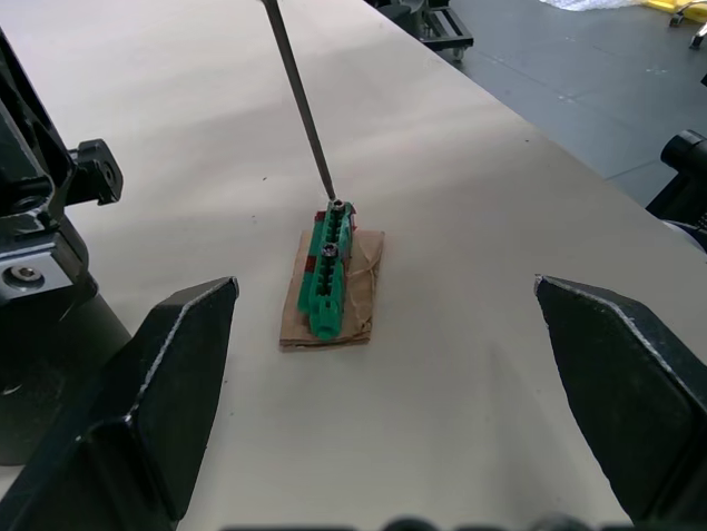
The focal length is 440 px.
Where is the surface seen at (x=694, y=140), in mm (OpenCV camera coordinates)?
(347, -127, 434)

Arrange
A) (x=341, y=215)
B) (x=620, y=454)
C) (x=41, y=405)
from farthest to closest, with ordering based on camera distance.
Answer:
(x=341, y=215)
(x=41, y=405)
(x=620, y=454)

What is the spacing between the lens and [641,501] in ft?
0.217

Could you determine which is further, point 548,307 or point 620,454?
point 548,307

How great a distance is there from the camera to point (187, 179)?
0.199 meters

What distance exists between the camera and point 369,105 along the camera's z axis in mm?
240

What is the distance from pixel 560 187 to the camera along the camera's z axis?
6.81 inches

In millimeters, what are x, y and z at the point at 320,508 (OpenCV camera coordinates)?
(-8, 55, 98)

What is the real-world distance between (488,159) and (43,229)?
16.9 cm

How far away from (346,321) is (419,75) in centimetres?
19.1

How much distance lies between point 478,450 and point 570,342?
0.037 metres

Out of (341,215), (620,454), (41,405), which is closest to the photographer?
(620,454)

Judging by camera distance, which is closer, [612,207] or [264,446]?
[264,446]

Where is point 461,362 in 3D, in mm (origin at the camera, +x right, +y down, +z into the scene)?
(30, 27, 121)

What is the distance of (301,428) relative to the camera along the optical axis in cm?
11.2

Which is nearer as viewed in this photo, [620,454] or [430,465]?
[620,454]

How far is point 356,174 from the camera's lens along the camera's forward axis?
19.1 cm

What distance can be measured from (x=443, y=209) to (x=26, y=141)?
0.133 meters

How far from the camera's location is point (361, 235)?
0.154 m

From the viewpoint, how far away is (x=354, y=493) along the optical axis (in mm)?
100

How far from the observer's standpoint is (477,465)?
0.334 feet

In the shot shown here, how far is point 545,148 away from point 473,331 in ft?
0.362

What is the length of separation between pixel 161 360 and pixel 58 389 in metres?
0.053
